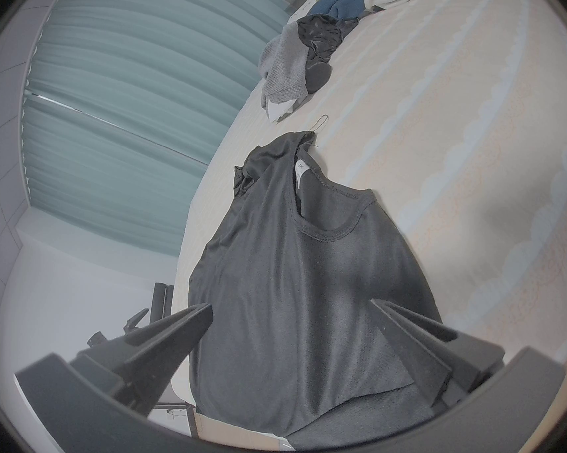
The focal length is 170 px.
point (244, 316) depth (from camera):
0.23 metres
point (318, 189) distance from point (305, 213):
0.03 metres
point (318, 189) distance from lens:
0.19 metres
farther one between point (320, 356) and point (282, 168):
point (282, 168)
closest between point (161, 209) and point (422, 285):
point (422, 285)
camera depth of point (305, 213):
0.19 metres
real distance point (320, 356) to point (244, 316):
0.14 metres
